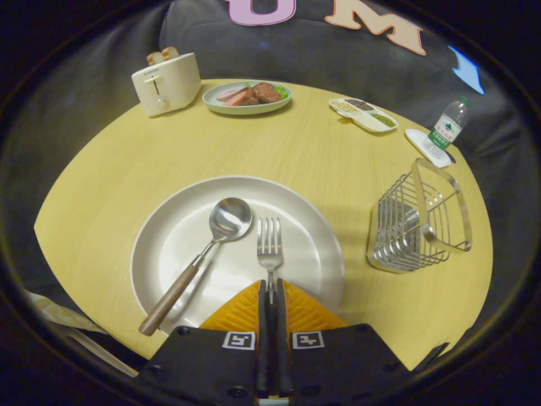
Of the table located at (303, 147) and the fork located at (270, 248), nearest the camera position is the fork.
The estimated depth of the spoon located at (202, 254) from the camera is 18 cm.
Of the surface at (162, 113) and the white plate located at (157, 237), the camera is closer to the white plate located at (157, 237).
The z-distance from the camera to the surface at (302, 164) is 28 cm.
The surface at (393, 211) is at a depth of 17 cm.
